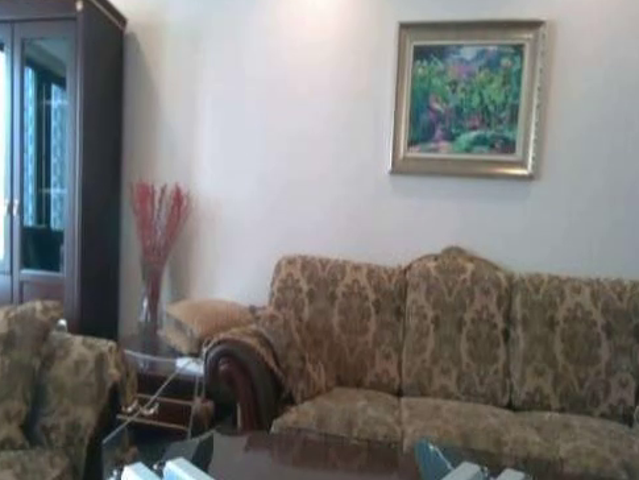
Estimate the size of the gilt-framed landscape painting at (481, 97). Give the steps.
True span ≈ 78.6 cm
Opposite edges: (397, 93), (541, 100)
Span in pixels = sqrt((541 - 397)^2 + (100 - 93)^2) = 144 px
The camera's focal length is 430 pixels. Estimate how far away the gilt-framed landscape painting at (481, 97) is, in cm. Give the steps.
Distance = focal length * true span / span in pixels = 430 * 78.6 / 144 = 234.7 cm
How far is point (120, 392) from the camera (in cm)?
144.6
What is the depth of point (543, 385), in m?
2.090
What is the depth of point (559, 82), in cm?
238.8
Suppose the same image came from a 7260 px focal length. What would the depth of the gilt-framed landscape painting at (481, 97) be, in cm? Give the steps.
Distance = focal length * true span / span in pixels = 7260 * 78.6 / 144 = 3962.8 cm
